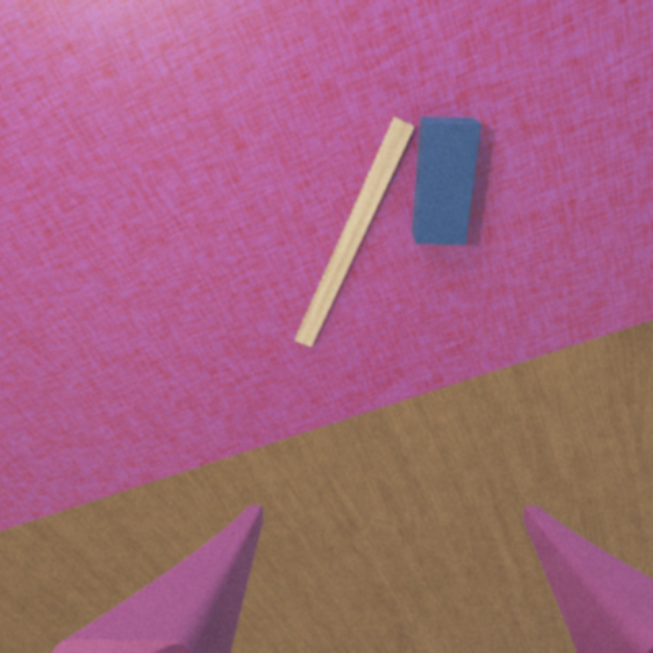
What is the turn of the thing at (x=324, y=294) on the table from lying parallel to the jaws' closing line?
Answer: 66 deg
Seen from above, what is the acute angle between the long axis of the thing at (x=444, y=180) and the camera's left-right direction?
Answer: 90 deg
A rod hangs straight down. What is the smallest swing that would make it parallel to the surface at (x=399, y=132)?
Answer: 89 deg
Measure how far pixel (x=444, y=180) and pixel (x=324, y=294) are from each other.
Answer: 14.5 cm
